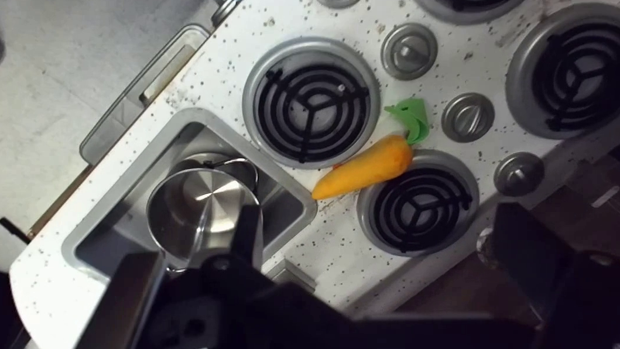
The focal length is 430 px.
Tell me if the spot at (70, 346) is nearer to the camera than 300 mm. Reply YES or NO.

NO.

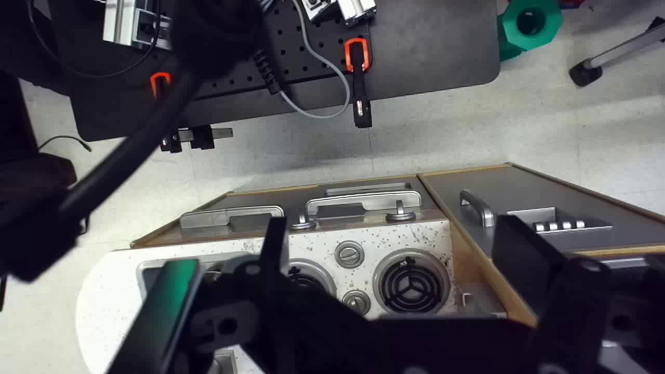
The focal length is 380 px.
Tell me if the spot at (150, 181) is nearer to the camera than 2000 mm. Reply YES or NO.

YES.

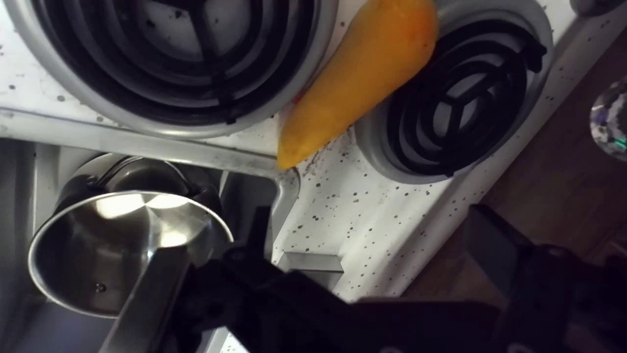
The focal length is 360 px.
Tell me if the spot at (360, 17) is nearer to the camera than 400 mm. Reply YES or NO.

YES.

